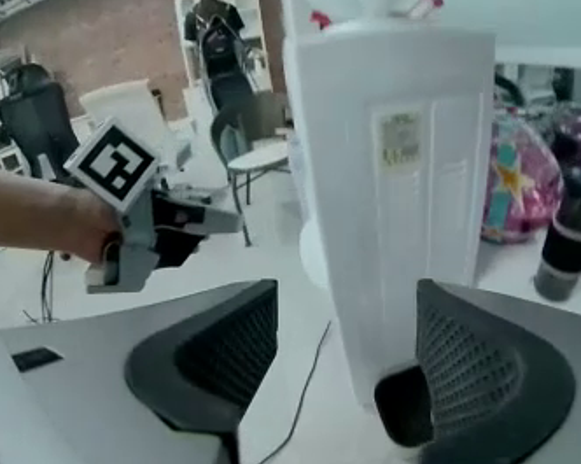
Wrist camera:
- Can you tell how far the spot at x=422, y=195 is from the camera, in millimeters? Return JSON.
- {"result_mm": 350}
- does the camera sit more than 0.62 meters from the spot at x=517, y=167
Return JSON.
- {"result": false}
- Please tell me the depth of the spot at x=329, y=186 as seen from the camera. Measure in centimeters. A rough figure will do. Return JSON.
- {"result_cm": 34}
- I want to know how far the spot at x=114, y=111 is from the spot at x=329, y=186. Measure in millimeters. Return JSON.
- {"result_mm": 1551}
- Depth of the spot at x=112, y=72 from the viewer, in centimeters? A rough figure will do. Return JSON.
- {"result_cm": 298}
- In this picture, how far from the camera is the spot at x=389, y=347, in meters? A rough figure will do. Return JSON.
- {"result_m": 0.53}
